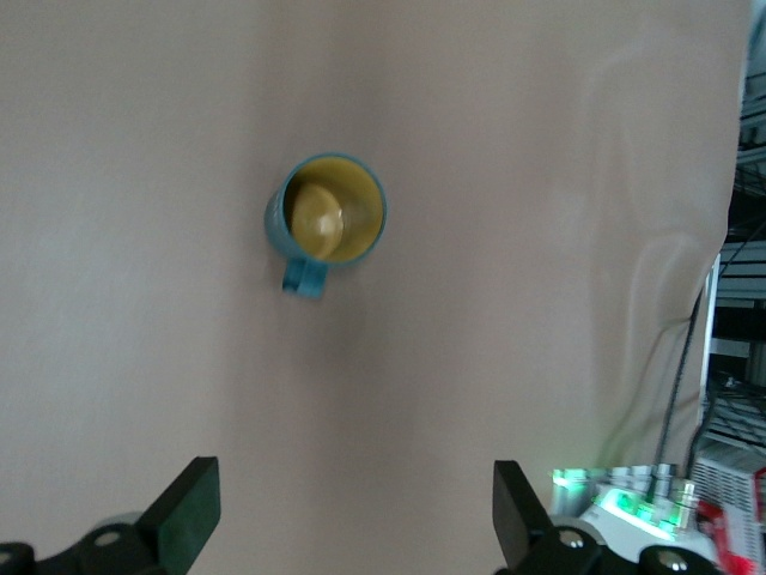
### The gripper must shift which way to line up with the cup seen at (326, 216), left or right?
left

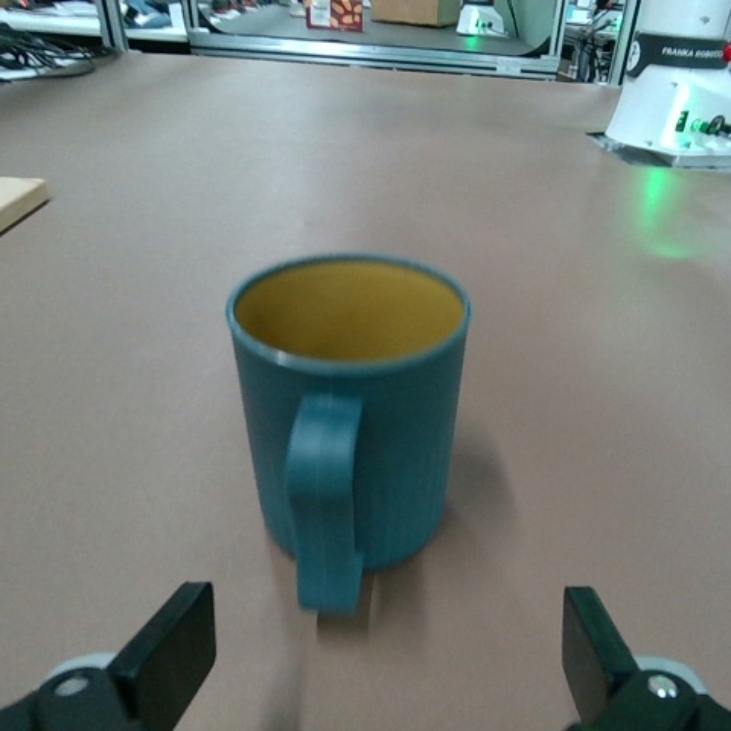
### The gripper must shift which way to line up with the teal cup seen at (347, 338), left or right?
left

